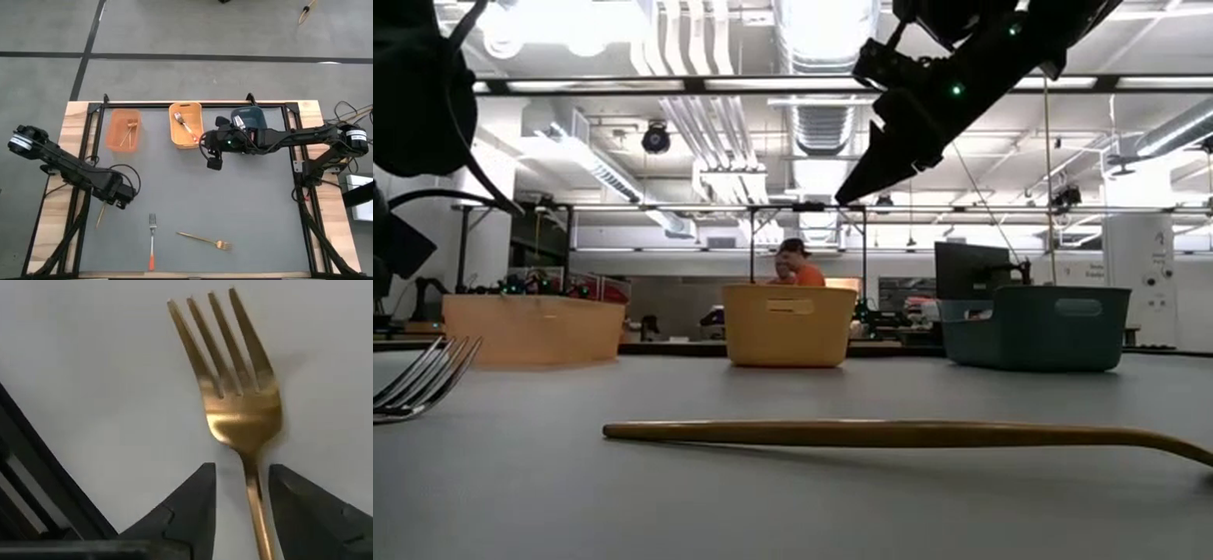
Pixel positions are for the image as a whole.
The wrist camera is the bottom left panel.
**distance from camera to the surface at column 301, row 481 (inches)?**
Looking through the camera, the surface at column 301, row 481 is about 3 in away.

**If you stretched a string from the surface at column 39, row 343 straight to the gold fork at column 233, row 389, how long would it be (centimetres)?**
The segment joining the surface at column 39, row 343 and the gold fork at column 233, row 389 has a length of 7 cm.

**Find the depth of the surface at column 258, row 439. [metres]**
The camera is separated from the surface at column 258, row 439 by 0.09 m.

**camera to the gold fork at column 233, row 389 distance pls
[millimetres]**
Relative to the camera, the gold fork at column 233, row 389 sits at a depth of 90 mm.

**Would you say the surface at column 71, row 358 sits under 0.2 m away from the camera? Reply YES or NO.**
YES

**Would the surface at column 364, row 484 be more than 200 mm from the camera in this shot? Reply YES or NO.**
NO

